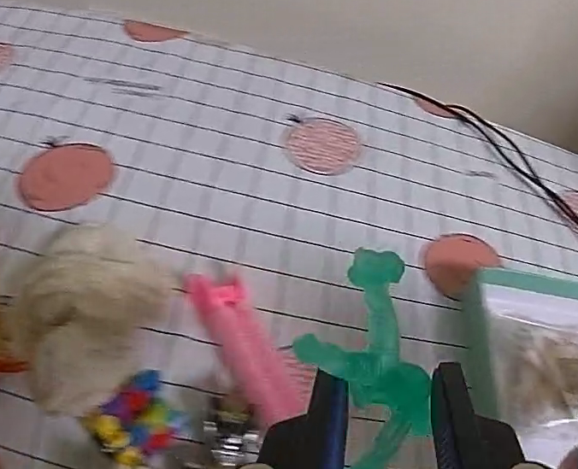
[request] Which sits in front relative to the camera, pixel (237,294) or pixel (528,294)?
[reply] Looks like pixel (237,294).
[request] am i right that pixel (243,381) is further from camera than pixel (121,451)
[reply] yes
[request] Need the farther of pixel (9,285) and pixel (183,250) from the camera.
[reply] It would be pixel (183,250).
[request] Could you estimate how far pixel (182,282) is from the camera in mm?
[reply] It's about 296 mm away.
